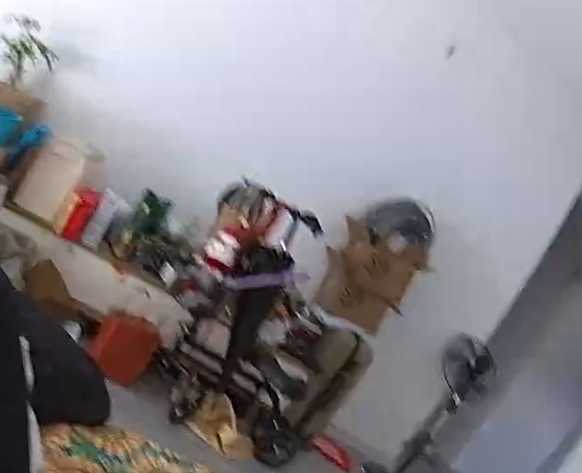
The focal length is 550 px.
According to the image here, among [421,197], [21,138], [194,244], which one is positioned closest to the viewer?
[21,138]

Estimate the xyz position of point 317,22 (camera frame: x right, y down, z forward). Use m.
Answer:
(0.188, -1.087, 2.621)

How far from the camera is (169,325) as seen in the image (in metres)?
2.151

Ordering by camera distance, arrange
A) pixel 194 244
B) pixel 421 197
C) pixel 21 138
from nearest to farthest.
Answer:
pixel 21 138, pixel 194 244, pixel 421 197

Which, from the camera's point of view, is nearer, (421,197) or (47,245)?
(47,245)

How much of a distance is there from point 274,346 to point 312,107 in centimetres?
119.0

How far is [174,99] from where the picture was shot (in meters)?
2.486

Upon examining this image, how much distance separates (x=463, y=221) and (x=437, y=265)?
0.991 feet

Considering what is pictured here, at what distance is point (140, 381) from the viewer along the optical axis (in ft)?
7.114

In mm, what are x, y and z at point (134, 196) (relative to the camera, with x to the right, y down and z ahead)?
(-718, -203, 2499)

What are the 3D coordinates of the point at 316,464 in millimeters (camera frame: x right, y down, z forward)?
(158, 1114, 2559)

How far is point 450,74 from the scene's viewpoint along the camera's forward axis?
2885 millimetres

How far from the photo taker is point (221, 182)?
2618mm

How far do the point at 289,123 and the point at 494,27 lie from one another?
1442 mm

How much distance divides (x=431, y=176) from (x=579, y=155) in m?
1.211

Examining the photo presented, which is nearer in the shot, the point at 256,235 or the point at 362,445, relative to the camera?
the point at 256,235

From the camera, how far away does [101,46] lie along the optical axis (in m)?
2.339

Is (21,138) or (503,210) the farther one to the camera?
(503,210)

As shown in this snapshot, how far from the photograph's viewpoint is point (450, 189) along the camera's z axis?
3.003 m

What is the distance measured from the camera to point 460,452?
3861 millimetres

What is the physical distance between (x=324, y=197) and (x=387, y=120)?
54.8cm

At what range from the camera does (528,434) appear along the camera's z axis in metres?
3.974

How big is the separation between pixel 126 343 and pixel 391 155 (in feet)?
5.512
